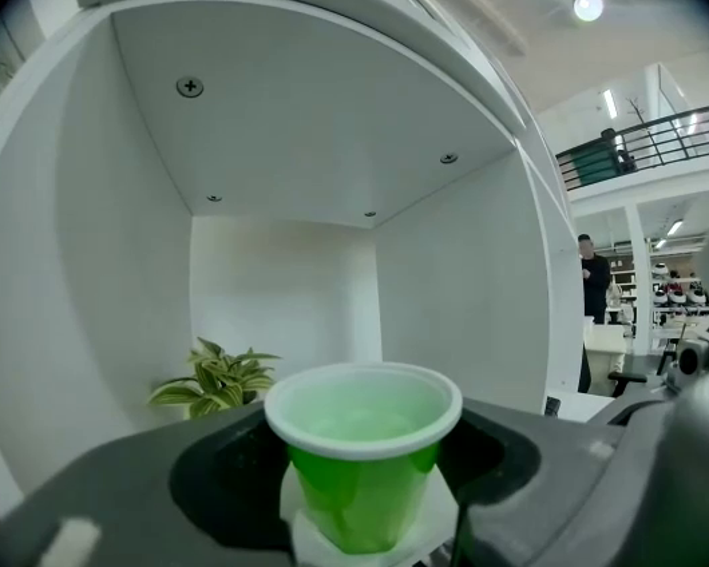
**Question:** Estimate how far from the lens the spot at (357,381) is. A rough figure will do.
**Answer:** 9 cm

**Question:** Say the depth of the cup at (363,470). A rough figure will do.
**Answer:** 4 cm

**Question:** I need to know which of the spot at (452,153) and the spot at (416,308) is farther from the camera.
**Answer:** the spot at (416,308)

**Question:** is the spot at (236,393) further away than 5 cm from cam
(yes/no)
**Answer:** yes

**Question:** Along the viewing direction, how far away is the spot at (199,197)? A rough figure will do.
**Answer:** 16 cm

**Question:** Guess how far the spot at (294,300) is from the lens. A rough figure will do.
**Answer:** 33 cm

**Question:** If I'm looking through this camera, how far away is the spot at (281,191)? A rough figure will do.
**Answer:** 18 cm

